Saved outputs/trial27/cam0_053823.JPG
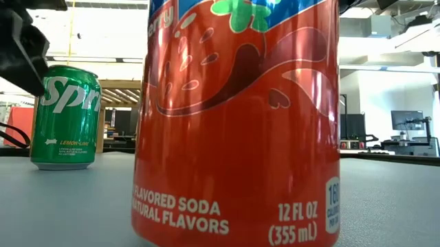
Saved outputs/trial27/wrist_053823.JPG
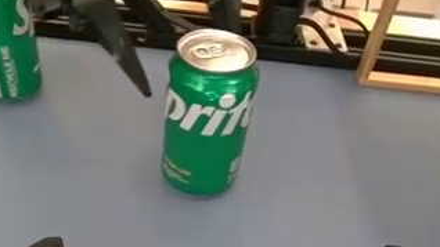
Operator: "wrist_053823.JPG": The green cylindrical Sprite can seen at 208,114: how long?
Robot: 13.1cm
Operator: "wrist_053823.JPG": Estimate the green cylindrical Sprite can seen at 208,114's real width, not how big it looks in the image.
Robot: 6.3cm
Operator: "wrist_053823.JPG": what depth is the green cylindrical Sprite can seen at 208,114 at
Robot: 31.5cm
